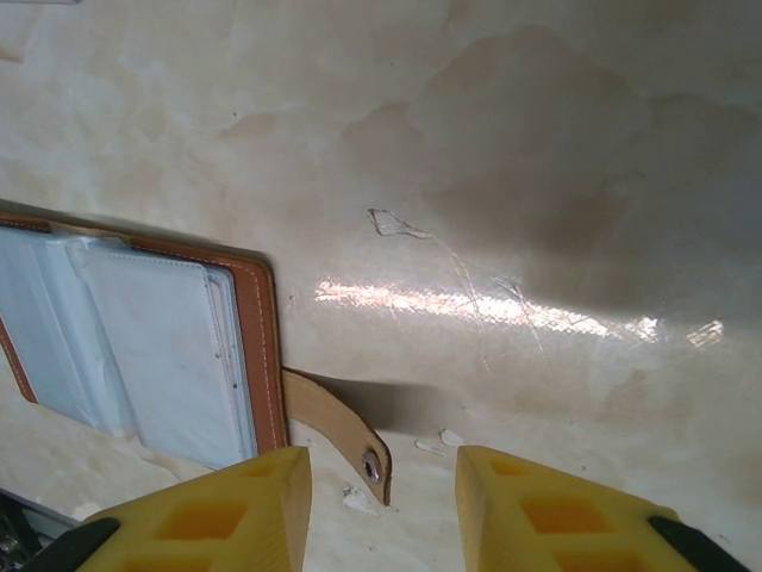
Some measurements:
Query: By how much should the gripper move forward to bring its tips level with the tan strap @ [311, 404] (inches)? Answer in JSON.
Result: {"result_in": 2.5}
Query: Is the tan strap @ [311, 404] on the gripper's right or left side? Answer in JSON.
Result: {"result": "left"}
